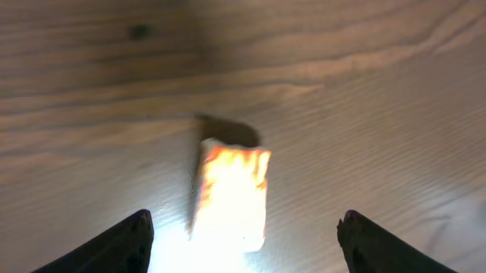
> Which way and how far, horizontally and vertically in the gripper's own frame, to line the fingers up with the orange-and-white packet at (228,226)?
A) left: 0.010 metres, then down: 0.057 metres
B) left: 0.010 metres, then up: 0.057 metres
A
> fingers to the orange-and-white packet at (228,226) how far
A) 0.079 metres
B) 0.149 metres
A
